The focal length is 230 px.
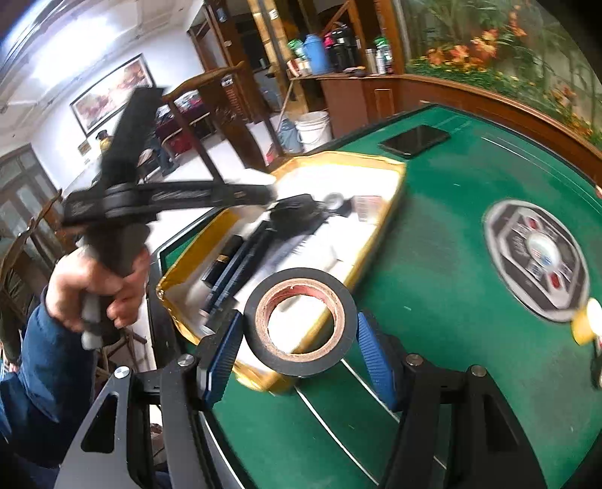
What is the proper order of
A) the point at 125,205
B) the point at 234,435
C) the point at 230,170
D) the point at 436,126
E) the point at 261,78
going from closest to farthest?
the point at 125,205 → the point at 234,435 → the point at 436,126 → the point at 230,170 → the point at 261,78

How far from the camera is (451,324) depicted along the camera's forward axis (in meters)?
0.166

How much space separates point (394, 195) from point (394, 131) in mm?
295

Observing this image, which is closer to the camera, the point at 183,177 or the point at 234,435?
the point at 234,435

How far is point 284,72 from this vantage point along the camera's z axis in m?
1.708

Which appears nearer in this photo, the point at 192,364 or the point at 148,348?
the point at 192,364

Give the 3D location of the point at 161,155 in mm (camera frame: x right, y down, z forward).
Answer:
(-2167, -1522, 2927)

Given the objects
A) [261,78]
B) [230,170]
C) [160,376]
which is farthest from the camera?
[261,78]

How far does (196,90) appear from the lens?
23.66 inches

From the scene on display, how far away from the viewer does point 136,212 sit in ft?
0.369

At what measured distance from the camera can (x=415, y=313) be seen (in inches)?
7.23

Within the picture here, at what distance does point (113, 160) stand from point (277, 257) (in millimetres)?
190

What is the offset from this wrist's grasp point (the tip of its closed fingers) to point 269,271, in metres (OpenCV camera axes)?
(-0.034, -0.017, 0.116)

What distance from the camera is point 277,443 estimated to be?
139mm

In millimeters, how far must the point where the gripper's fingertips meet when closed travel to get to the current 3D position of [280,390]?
67

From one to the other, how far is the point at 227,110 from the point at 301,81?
4.462ft

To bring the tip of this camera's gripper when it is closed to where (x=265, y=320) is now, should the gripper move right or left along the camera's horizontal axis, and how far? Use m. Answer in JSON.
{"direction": "left", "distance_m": 0.020}

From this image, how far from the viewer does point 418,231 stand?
241mm

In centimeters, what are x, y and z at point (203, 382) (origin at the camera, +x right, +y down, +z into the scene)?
(-3.4, 4.5, 6.6)

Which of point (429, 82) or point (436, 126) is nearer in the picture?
point (436, 126)

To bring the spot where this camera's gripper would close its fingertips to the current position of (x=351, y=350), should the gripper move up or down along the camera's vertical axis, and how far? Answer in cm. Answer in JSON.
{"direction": "down", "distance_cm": 4.5}

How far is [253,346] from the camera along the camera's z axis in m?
0.110

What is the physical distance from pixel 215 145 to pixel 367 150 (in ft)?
11.189

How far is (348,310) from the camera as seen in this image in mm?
118

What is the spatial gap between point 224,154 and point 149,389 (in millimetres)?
3111

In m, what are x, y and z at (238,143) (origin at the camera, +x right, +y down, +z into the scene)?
(-0.234, -0.418, 0.790)

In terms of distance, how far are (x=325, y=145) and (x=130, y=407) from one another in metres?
0.472
